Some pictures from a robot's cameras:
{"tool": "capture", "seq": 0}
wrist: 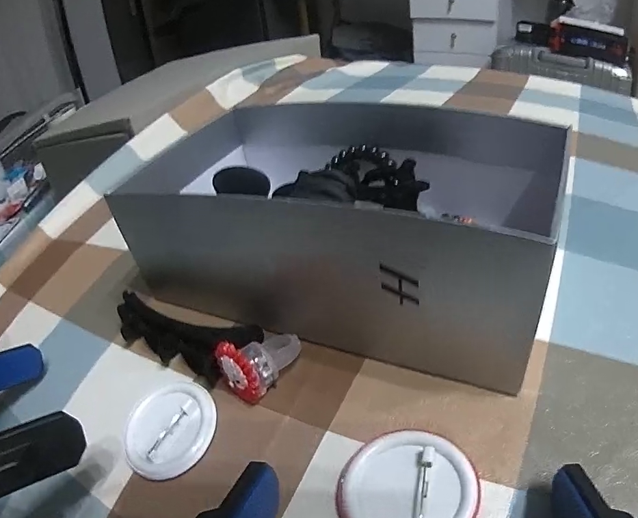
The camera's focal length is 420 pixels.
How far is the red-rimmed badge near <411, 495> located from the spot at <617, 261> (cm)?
around 15.2 cm
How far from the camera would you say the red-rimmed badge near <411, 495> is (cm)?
around 10.6 cm
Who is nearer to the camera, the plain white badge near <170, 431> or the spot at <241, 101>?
the plain white badge near <170, 431>
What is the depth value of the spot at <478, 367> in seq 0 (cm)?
around 12.6 cm
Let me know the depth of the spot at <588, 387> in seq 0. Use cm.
around 12.1 cm
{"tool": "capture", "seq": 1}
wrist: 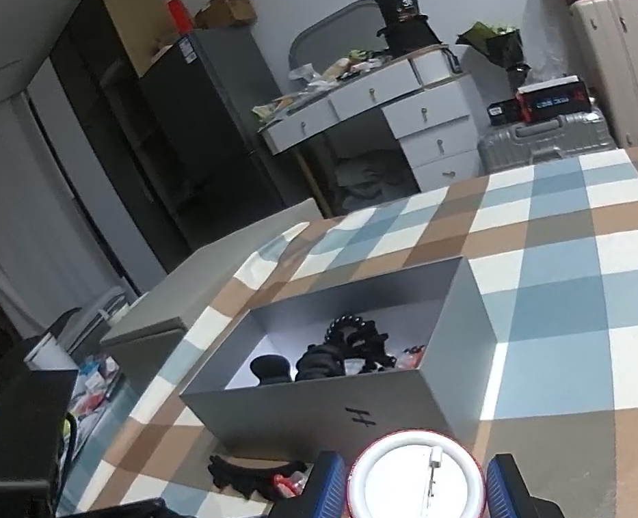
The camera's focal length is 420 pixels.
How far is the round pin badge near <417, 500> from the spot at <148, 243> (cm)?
around 314.4 cm
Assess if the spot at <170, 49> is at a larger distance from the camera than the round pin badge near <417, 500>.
yes
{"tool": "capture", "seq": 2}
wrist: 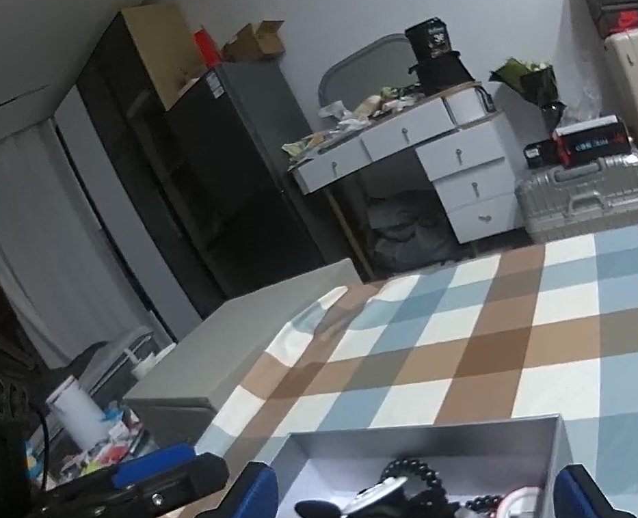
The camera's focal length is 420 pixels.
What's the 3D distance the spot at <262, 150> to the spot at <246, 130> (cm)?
around 13.2 cm
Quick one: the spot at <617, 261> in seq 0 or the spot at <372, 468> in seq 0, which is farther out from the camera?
the spot at <617, 261> in seq 0
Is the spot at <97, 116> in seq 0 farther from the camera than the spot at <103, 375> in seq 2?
no
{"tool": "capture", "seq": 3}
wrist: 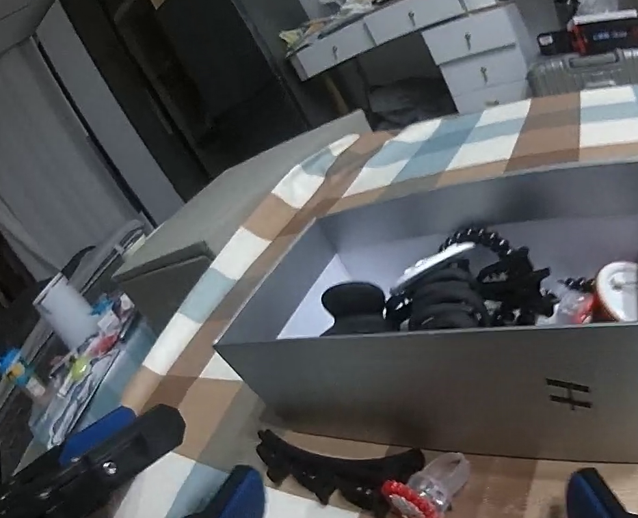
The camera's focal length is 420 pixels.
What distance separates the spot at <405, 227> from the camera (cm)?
around 20.9 cm
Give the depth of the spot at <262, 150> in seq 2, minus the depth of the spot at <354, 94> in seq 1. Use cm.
32.7 cm
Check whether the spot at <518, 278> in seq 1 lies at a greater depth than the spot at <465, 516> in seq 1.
yes
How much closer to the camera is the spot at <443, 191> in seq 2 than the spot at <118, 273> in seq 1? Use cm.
150.8 cm
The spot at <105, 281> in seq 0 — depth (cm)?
around 24.3 cm
